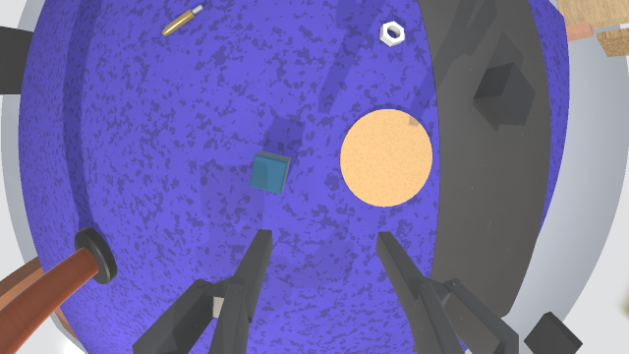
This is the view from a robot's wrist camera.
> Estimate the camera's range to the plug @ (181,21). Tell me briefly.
Its depth is about 152 mm.
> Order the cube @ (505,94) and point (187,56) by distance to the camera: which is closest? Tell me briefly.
That's the cube @ (505,94).
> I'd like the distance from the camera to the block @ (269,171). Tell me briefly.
That's 166 mm.
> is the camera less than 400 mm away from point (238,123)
Yes.
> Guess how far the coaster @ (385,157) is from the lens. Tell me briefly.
187 mm or so.
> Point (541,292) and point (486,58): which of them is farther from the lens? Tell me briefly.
My answer is point (541,292).
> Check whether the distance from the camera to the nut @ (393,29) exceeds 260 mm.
No.
